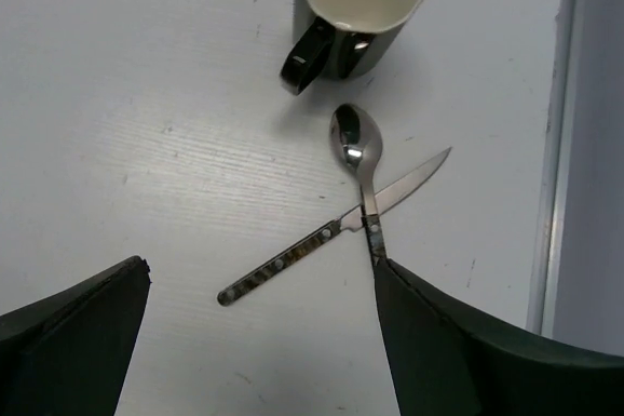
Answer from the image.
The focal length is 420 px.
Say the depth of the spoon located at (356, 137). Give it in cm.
35.7 centimetres
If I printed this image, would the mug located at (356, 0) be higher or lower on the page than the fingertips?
higher
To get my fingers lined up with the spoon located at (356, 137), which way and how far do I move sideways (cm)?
right by 7.1 centimetres
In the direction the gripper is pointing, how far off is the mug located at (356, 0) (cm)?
18.8 centimetres
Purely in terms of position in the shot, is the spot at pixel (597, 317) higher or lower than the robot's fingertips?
lower
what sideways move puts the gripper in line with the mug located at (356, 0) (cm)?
right by 5.3 centimetres
